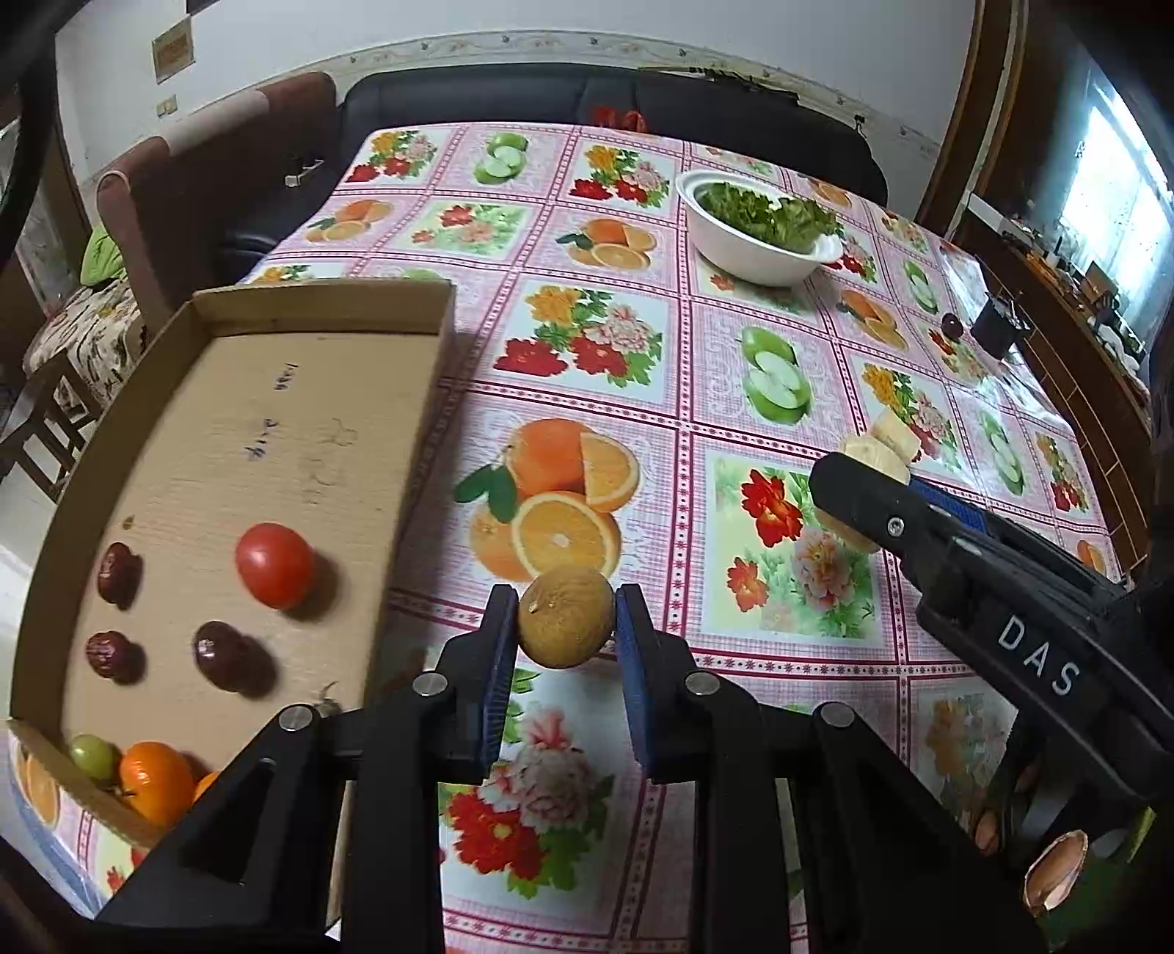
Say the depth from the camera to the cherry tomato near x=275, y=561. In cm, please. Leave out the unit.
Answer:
14.1
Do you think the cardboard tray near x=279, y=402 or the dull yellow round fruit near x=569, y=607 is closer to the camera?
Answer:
dull yellow round fruit
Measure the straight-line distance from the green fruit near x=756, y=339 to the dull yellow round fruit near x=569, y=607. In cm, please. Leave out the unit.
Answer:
25.0
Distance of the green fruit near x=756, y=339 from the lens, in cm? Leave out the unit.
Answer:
28.0
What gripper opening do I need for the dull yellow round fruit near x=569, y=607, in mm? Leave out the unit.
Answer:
25
